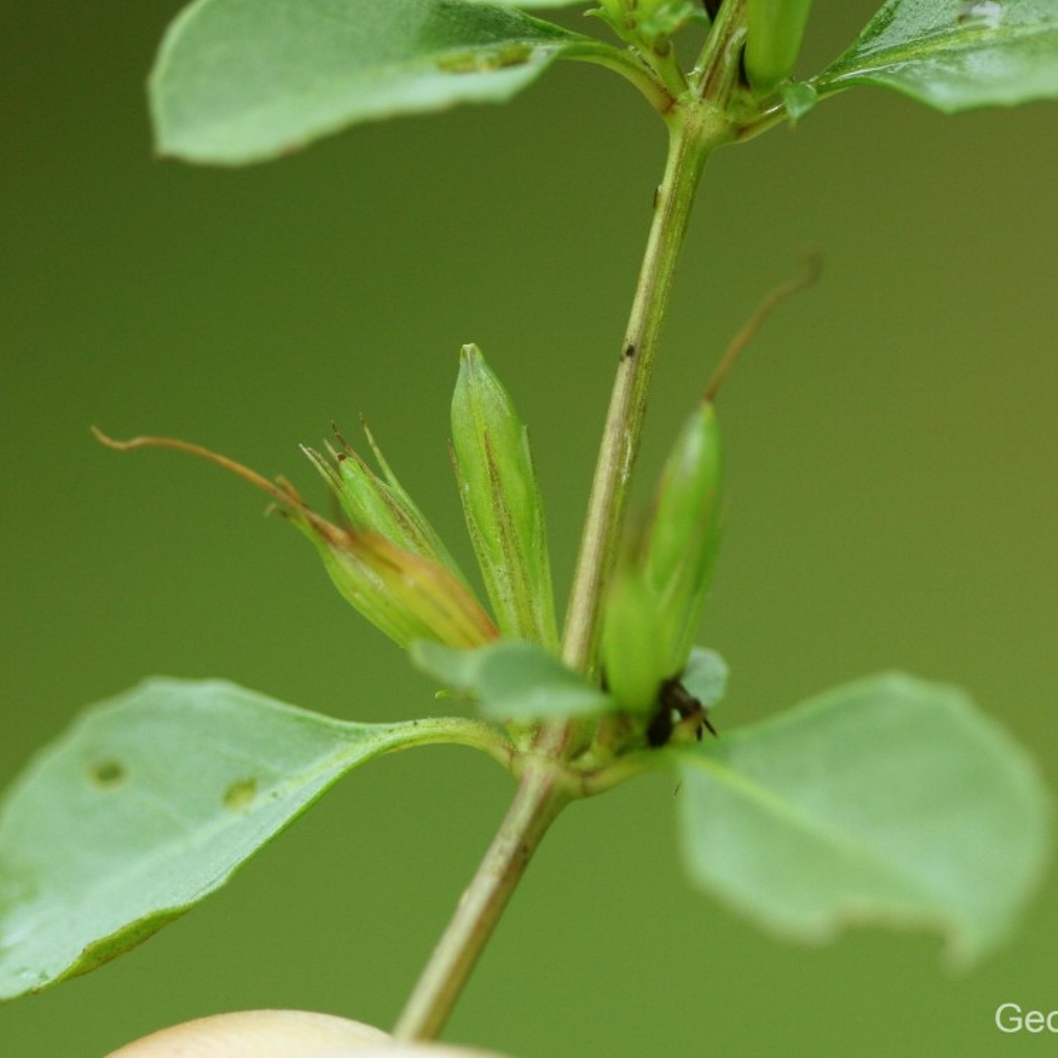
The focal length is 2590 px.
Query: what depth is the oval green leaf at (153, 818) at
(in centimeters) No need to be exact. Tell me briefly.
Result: The depth of the oval green leaf at (153, 818) is 10 cm.
